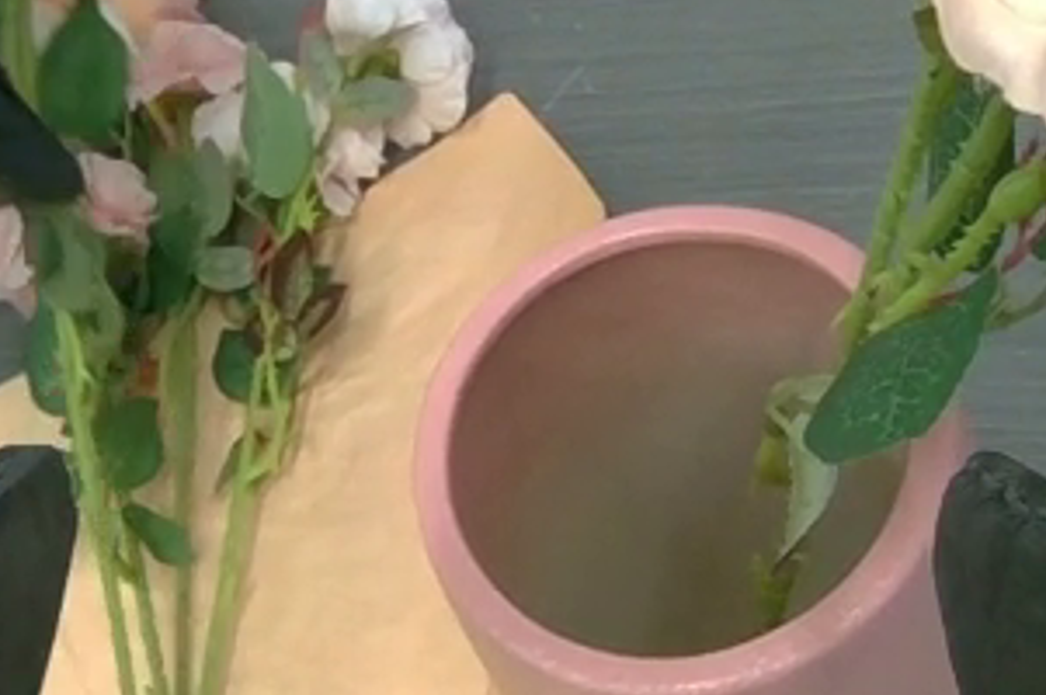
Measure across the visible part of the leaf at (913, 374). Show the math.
Actual size: about 2.9 cm
Endpoints: (803, 437), (981, 337)
Apparent size = sqrt((981 - 803)^2 + (437 - 337)^2) = 204 px
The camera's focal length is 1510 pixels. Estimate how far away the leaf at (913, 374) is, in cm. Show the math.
Distance = focal length * actual size / apparent size = 1510 * 2.9 / 204 = 21.5 cm
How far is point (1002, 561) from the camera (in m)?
0.129
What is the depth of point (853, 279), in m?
0.239
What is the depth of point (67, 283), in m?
0.547
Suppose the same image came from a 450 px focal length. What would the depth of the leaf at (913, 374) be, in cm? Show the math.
Distance = focal length * actual size / apparent size = 450 * 2.9 / 204 = 6.4 cm
